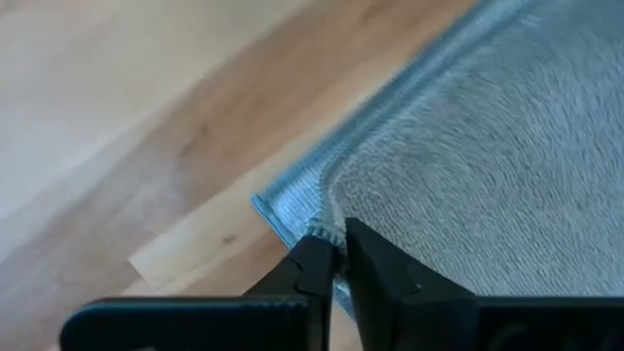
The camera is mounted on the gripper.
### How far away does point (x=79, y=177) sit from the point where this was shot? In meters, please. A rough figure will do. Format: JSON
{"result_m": 0.13}

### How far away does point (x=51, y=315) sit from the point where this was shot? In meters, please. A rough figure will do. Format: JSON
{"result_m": 0.13}

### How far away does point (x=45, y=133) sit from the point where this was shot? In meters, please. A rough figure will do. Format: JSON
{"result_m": 0.13}

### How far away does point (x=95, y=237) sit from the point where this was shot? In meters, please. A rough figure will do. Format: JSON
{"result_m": 0.13}

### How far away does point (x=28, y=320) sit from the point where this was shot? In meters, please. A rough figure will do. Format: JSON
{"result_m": 0.13}

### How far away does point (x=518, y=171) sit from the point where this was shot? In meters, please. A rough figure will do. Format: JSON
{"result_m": 0.13}

